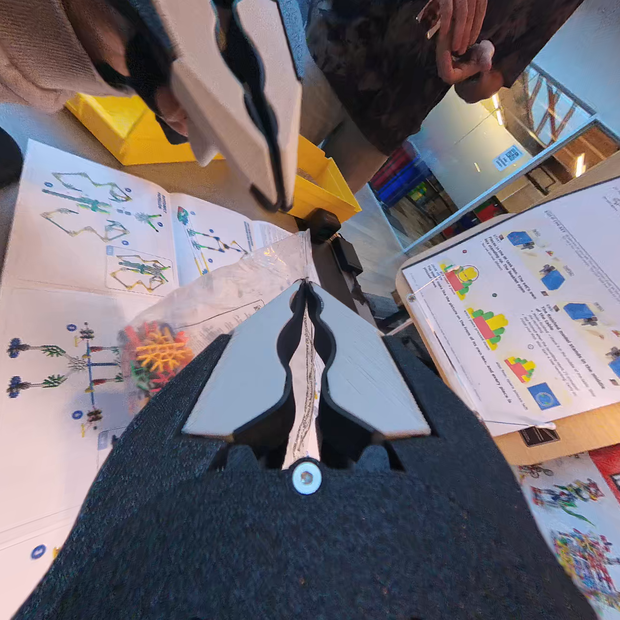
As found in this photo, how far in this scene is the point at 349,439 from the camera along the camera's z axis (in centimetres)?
7.1

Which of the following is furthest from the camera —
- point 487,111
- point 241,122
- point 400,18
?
point 487,111

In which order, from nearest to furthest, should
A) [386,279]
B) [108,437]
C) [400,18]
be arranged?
[108,437]
[400,18]
[386,279]

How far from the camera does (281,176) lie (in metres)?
0.12

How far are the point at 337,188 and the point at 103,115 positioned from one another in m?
0.57

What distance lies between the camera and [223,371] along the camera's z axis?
80mm

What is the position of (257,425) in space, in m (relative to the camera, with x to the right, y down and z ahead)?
(-0.013, 0.029, 0.066)

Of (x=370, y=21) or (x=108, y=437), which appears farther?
(x=370, y=21)

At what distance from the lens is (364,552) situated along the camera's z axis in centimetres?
4.2

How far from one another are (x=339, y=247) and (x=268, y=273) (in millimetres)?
567

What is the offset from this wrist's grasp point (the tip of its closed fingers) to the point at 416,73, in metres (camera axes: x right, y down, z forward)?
(0.257, -0.556, 0.475)

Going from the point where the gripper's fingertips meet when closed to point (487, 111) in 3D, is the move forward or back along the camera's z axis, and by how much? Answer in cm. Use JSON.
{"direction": "forward", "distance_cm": 340.5}

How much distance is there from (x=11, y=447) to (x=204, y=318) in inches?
6.39

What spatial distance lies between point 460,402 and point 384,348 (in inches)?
1.07

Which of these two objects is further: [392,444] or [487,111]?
[487,111]

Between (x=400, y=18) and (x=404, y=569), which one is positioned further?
(x=400, y=18)

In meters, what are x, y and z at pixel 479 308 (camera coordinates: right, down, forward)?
(0.264, -0.002, 0.405)

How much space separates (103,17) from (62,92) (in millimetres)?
87

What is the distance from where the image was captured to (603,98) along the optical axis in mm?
2756

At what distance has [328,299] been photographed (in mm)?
117

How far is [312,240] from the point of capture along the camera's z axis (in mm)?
659

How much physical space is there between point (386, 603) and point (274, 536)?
0.74 inches

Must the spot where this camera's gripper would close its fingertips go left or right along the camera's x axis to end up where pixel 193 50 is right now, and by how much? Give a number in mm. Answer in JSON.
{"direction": "left", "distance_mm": 47}

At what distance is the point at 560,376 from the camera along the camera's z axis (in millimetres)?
347

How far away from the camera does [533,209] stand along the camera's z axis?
0.41 meters

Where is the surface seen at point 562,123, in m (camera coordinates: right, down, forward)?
(2.980, -2.203, 3.068)

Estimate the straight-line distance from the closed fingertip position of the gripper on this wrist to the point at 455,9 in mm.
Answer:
667
